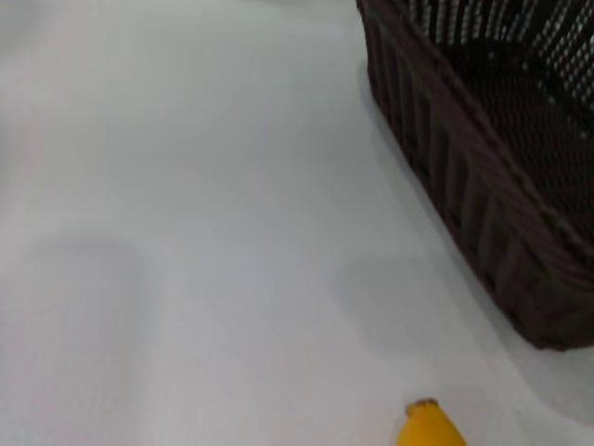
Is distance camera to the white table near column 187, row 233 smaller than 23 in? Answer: yes
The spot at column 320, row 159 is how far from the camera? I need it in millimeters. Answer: approximately 394 mm
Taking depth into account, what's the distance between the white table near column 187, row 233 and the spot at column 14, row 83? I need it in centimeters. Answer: approximately 17.6 cm
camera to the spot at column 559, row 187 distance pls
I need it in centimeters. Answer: approximately 38.7 cm
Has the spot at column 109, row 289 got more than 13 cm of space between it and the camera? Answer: yes
